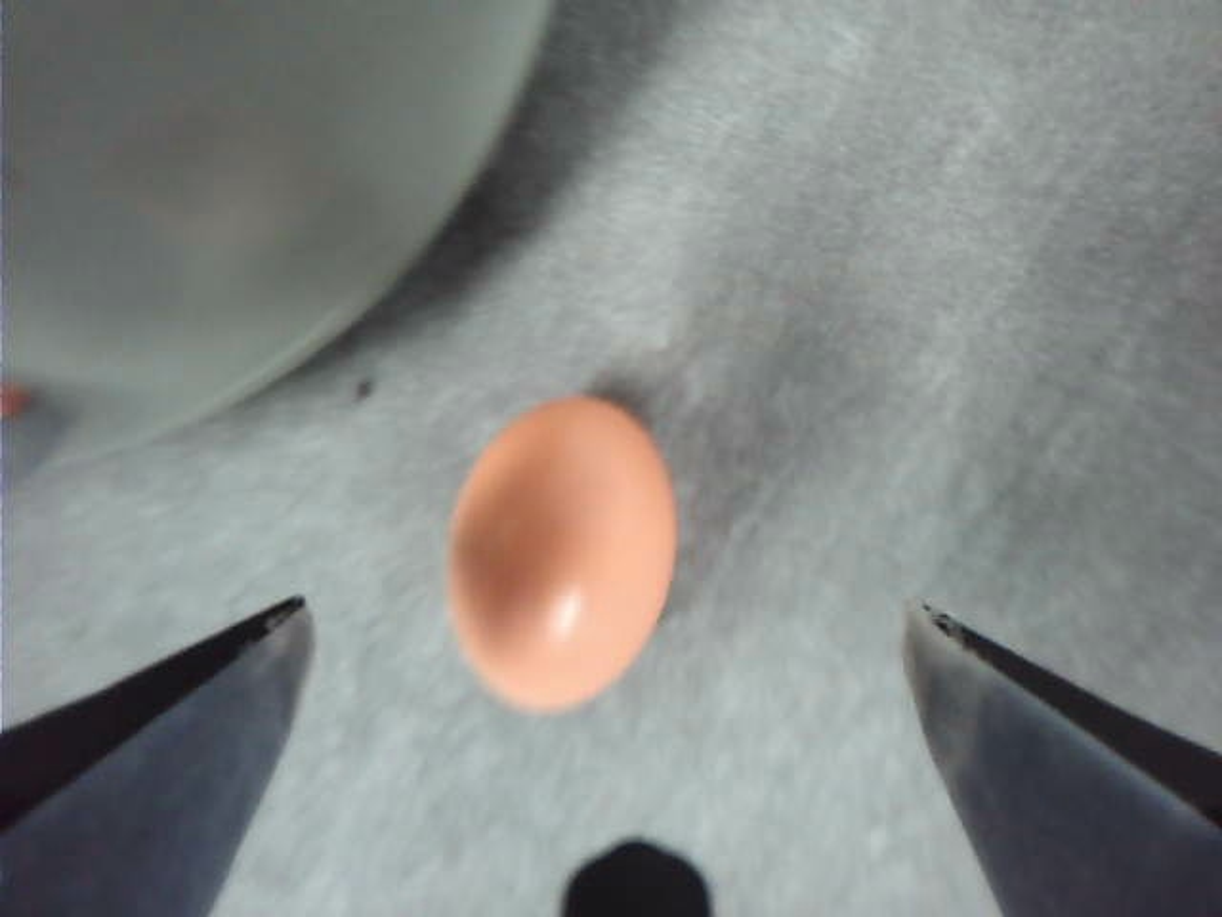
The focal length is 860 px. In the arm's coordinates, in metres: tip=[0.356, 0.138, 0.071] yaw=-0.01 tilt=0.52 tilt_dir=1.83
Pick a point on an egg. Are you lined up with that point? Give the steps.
Egg: at (564, 551)
Where the gripper would land: (645, 613)
Error right in the picture ≈ -0.014 m
Error up in the picture ≈ 0.012 m
Picture right, in the arm's axes = (cos(yaw), sin(yaw)) = (cos(-0.01), sin(-0.01)) = (1.000, -0.010)
Picture up, in the arm's axes = (-sin(yaw), cos(yaw)) = (0.010, 1.000)
Move = error right × picture right + error up × picture up = -0.014 × (1.000, -0.010) + 0.012 × (0.010, 1.000) = (-0.014, 0.012) m
Goal = tip + move = (0.356, 0.138) + (-0.014, 0.012) = (0.342, 0.150) m
Length of the move = √((-0.014)² + 0.012²) = 0.018 m
Lined up (within 0.02 m)? 0.018 < 0.02, so yes
